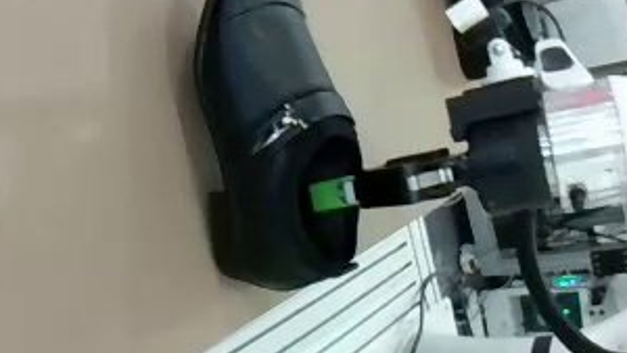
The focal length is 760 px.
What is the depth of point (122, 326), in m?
0.507
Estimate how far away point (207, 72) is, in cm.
54.0
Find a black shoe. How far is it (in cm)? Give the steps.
Pixel: (276, 115)
Edges: (205, 114), (342, 101)
Size in pixels = √((342 − 205)² + (114 − 101)²) = 138 px
Real size ≈ 10.0 cm
Depth = focal length × real size / size in pixels = 760 × 10.0 / 138 = 55.1 cm
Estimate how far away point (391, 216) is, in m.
0.771
